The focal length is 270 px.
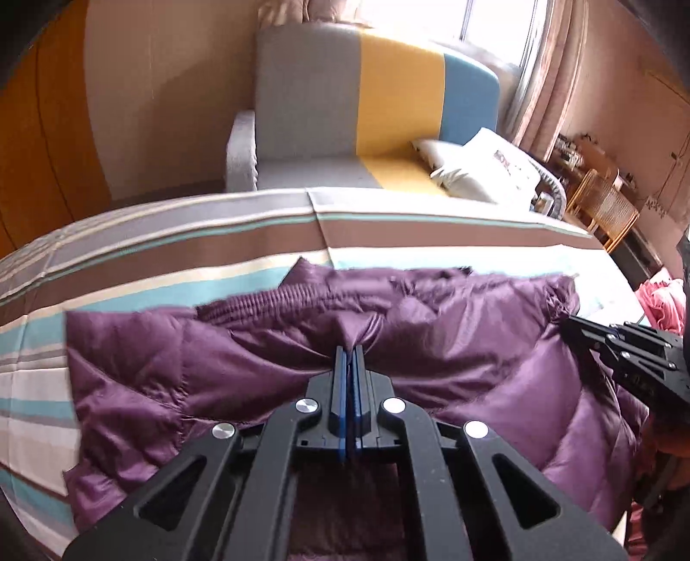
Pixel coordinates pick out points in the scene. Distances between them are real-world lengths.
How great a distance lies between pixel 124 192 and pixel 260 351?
61.63 inches

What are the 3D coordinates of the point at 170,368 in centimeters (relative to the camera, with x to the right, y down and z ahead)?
(-10.7, 5.0, 13.4)

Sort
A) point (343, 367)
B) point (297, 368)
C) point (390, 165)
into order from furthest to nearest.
point (390, 165), point (297, 368), point (343, 367)

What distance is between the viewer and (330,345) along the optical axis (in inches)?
5.79

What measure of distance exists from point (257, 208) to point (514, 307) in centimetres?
29.7

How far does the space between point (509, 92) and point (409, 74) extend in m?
0.886

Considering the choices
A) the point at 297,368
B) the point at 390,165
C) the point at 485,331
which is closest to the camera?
the point at 297,368

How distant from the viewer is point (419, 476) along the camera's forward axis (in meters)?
0.048

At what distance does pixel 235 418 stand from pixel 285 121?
3.049ft

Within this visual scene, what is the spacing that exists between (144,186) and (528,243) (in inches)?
63.43

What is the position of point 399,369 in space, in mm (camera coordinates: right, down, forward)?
(34, 49, 152)

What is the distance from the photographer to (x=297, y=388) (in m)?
0.132

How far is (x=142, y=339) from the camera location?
137 mm

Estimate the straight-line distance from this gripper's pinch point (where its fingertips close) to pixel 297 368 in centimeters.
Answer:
3.1

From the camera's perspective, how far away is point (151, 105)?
0.763 metres

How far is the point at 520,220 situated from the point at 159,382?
55.8 centimetres

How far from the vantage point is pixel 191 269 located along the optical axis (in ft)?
0.773

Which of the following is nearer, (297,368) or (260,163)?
(297,368)

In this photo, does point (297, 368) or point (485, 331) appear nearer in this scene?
point (297, 368)

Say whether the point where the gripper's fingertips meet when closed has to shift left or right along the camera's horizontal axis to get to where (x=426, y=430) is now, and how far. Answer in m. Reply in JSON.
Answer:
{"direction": "right", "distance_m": 0.024}

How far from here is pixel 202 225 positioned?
27.7cm

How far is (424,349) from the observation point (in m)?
0.155

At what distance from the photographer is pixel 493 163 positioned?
0.685m

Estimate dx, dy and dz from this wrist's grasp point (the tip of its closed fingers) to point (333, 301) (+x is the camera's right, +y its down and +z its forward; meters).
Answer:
(-0.006, -0.026, 0.034)

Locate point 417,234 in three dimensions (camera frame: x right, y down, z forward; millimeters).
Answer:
(94, -69, 325)

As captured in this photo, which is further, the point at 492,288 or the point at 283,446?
the point at 492,288

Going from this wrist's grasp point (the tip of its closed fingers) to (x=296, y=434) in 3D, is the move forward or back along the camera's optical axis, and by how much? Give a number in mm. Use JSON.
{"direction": "back", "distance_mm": 65}
